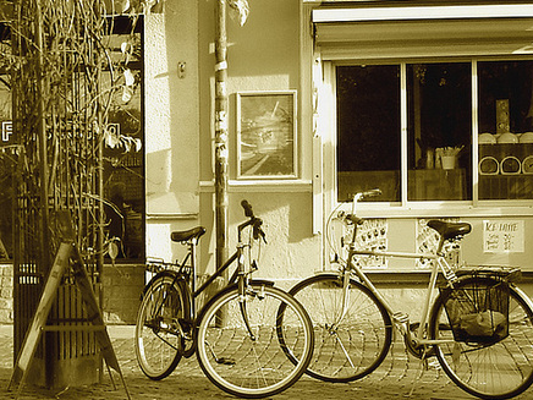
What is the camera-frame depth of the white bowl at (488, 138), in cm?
1007.0
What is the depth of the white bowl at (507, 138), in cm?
1005.5
